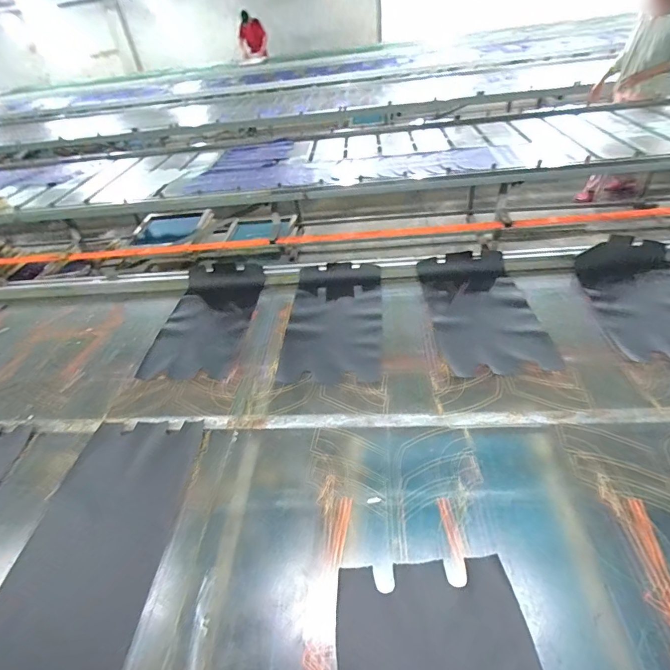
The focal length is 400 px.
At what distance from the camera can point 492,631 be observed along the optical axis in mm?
648

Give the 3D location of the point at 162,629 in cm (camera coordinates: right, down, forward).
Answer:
(-29.9, 51.1, 69.1)

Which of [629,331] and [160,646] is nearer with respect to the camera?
[160,646]

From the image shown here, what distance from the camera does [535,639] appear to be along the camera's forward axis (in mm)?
636

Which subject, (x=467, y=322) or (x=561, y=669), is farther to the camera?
(x=467, y=322)

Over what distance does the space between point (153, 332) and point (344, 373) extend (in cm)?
72.4

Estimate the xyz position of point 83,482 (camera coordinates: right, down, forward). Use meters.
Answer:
(-0.596, 0.350, 0.939)

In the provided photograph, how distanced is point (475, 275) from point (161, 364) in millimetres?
1119

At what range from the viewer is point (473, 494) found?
0.829m

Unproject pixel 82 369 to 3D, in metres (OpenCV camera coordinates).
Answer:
(-0.776, 0.105, 1.212)

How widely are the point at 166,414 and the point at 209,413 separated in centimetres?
12.0

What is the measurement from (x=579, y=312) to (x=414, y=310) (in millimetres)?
507

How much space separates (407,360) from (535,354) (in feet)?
1.165

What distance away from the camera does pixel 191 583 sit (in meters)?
0.742

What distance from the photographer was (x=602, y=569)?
2.348 feet

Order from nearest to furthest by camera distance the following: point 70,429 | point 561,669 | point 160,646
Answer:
1. point 561,669
2. point 160,646
3. point 70,429

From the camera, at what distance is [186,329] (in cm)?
132.7

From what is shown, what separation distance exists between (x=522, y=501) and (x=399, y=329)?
595 millimetres

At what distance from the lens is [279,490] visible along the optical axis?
2.897 feet

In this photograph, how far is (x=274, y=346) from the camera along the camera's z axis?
1.250m

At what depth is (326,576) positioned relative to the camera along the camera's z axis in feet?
2.427

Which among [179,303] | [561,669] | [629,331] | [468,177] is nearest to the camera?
[561,669]
